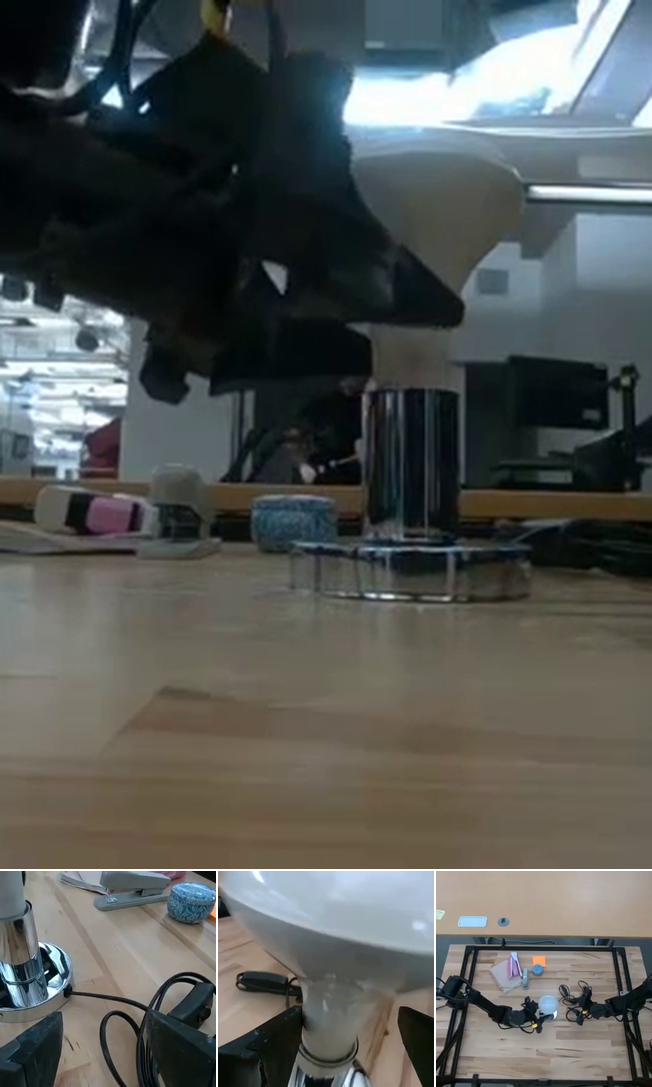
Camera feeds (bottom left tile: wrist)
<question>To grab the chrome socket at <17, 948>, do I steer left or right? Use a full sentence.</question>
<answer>The lateral correction needed for the chrome socket at <17, 948> is to the left.</answer>
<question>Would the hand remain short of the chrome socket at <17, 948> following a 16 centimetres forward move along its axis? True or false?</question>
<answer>False.</answer>
